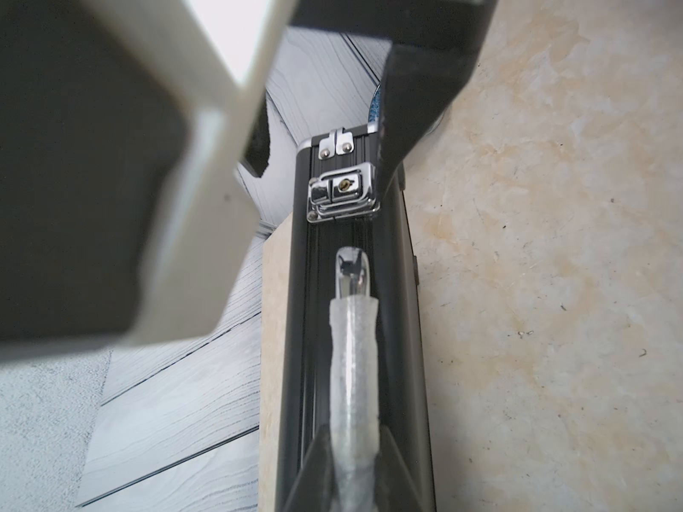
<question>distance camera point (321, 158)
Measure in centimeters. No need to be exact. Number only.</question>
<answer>17</answer>
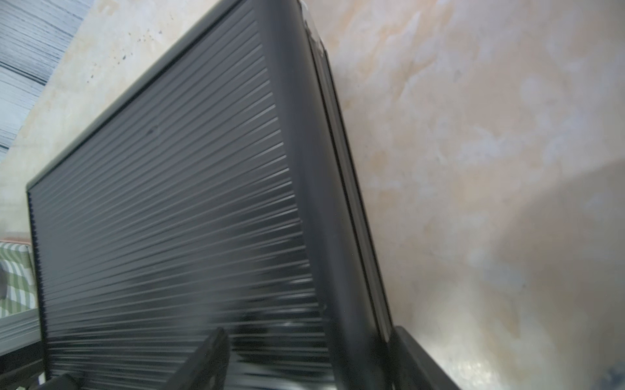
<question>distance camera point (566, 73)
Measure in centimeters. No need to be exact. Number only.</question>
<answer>9</answer>
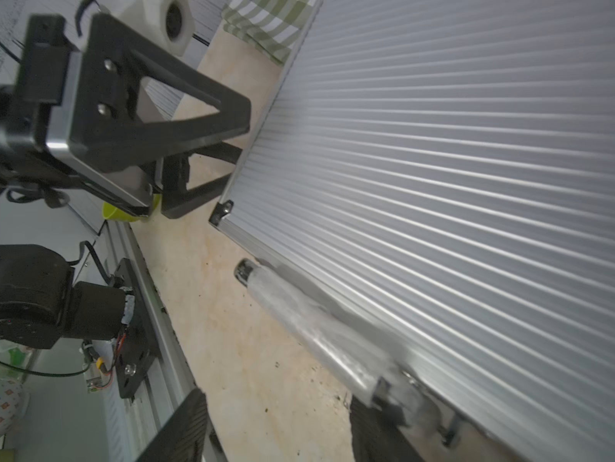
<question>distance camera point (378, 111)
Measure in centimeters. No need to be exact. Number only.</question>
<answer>12</answer>
